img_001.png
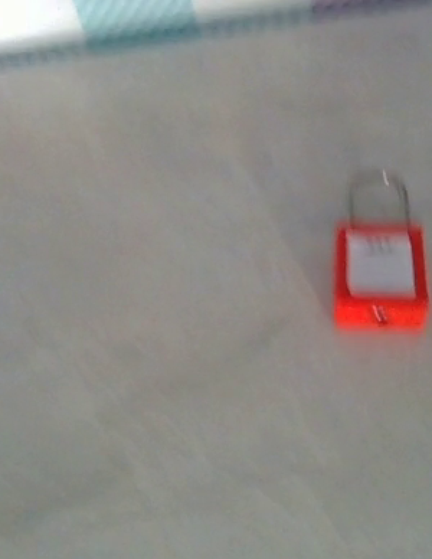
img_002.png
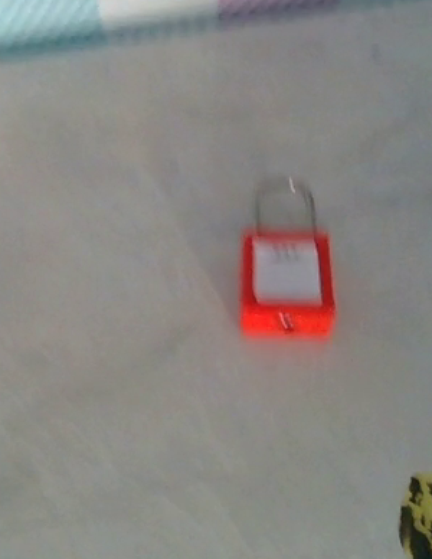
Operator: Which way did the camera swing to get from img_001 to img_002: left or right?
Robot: right
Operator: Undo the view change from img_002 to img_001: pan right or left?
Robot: right
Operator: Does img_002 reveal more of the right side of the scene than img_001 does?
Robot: yes
